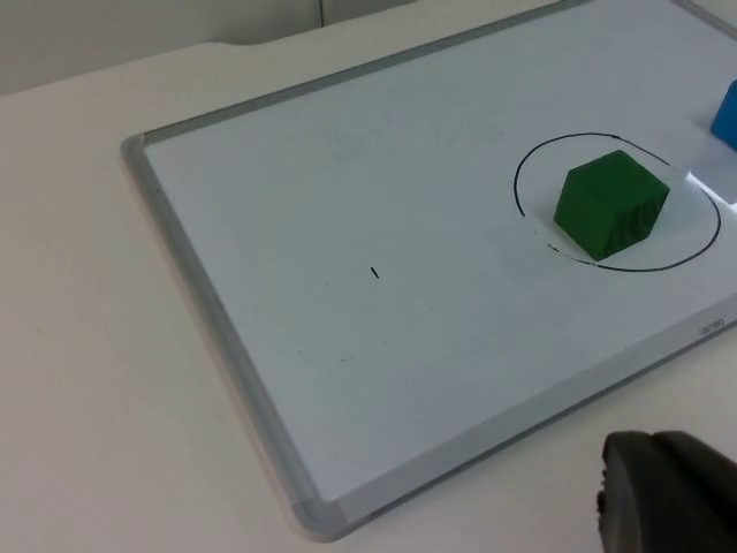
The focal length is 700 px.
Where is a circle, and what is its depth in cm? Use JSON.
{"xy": [686, 229], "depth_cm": 52.8}
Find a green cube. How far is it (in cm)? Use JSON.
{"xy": [613, 198], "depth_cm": 48.0}
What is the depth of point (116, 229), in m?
0.545
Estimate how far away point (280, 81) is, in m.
0.675
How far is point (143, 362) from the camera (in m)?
0.464
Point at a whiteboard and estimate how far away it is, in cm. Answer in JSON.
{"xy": [405, 311], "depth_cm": 48.4}
